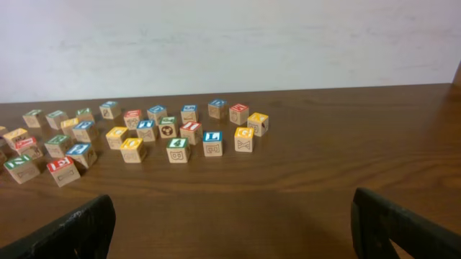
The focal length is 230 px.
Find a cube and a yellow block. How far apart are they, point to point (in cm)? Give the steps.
Cube: at (178, 150), depth: about 37.2 cm
Yellow block: at (243, 132), depth: about 39.6 cm
Difference in the image plane: about 10.9 cm
Depth difference = 39.6 - 37.2 = 2.4 cm
Straight-line distance = sqrt(difference in the image plane^2 + depth difference^2) = sqrt(10.9^2 + 2.4^2) = 11.2 cm
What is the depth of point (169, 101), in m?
0.599
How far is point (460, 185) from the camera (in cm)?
31.3
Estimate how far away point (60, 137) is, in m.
0.416
